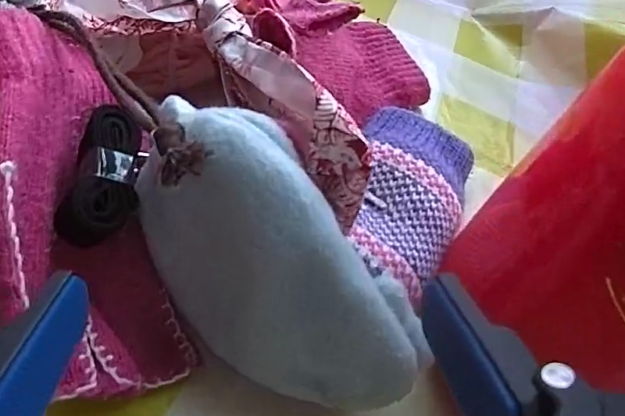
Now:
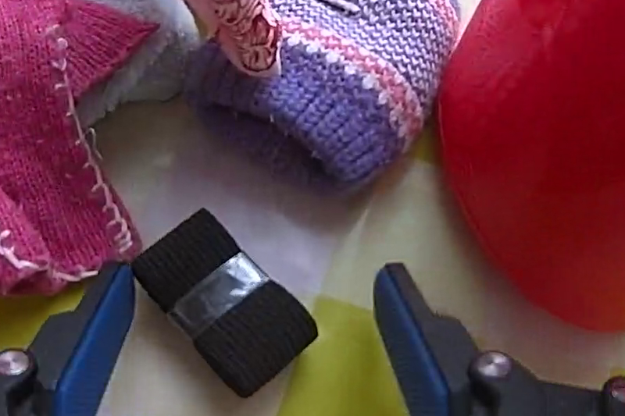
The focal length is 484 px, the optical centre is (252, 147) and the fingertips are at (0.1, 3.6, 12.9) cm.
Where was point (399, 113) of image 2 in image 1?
[406, 298]
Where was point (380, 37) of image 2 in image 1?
[399, 233]
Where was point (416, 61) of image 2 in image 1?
[423, 254]
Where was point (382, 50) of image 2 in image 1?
[399, 245]
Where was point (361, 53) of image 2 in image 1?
[383, 249]
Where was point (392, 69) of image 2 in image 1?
[404, 263]
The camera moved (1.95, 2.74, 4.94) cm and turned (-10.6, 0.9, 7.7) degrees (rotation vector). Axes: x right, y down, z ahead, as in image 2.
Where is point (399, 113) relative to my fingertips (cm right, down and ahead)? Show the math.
In image 1: (406, 298)
Lens distortion: too large to triangulate
Depth by eye: about 14.3 cm
Right of the camera: about 4.5 cm
Down from the camera: about -1.0 cm
From the fingertips = (right, down, depth) - fingertips = (4.5, -1.0, 14.3) - (0.1, 3.6, 12.9) = (4.4, -4.6, 1.4) cm
If I closed now, would that point be between the fingertips? no
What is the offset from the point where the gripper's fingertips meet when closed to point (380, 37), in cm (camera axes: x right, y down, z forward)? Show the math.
In image 1: (399, 233)
Lens distortion: too large to triangulate
Depth by eye: about 15.3 cm
Right of the camera: about 4.2 cm
Down from the camera: about -3.6 cm
From the fingertips = (right, down, depth) - fingertips = (4.2, -3.6, 15.3) - (0.1, 3.6, 12.9) = (4.1, -7.2, 2.4) cm
If I closed now, would that point be between the fingertips? no
